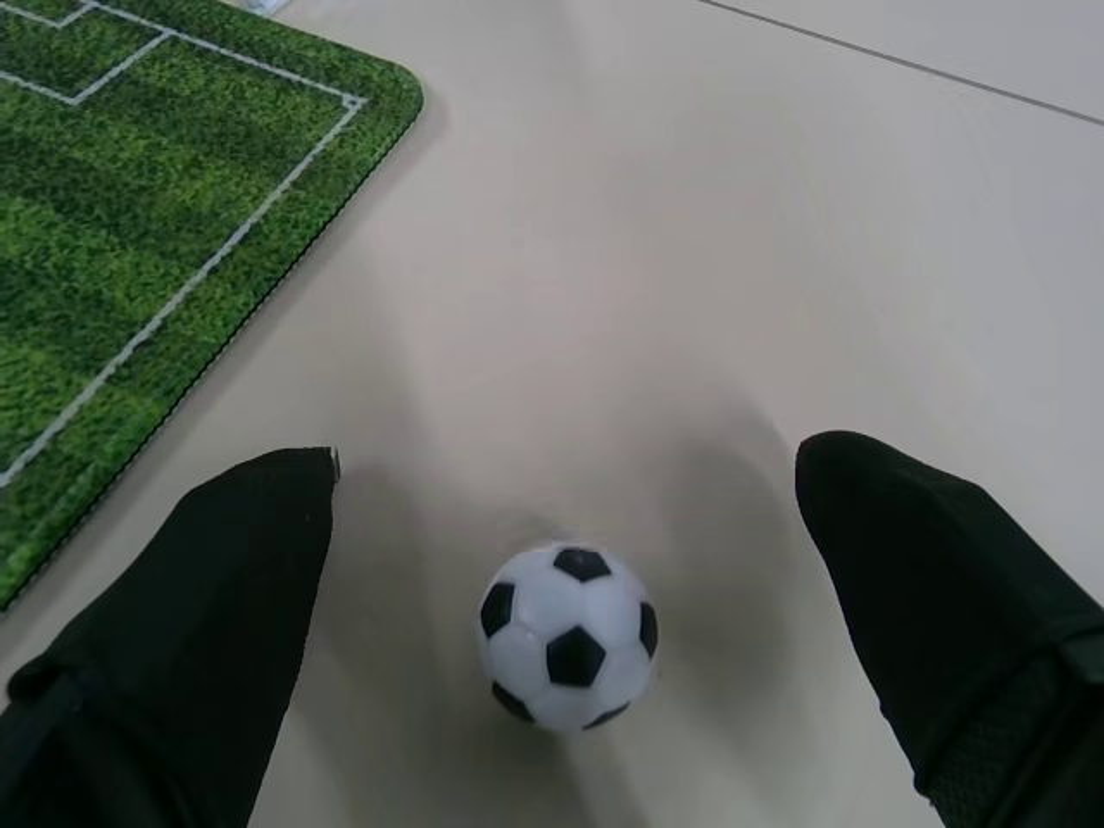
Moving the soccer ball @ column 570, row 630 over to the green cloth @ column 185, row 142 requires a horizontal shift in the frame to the left.
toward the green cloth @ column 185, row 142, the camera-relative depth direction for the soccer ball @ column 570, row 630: farther
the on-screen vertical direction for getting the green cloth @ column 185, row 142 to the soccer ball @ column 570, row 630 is down
